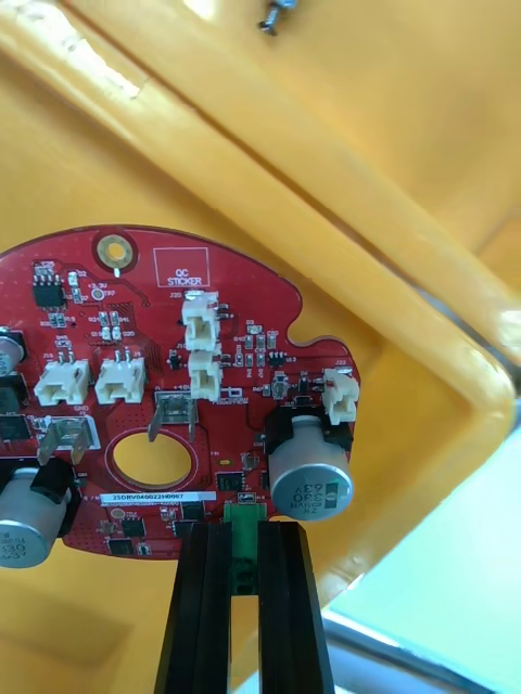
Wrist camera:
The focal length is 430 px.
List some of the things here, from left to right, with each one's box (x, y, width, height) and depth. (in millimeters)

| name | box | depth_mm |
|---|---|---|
| yellow plastic bin | [0, 0, 517, 694] | 99 |
| yellow plastic bin | [67, 0, 454, 364] | 162 |

